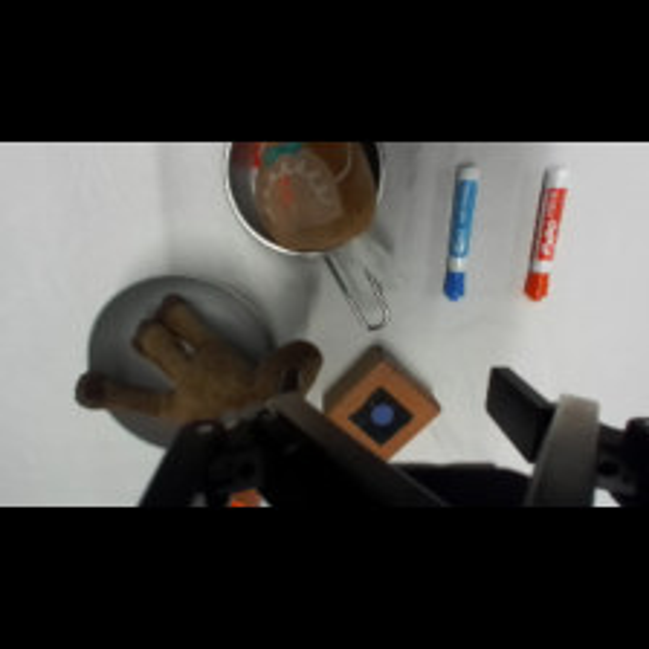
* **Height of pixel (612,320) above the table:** 0 inches
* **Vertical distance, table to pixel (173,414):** 2 inches
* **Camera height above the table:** 14 inches
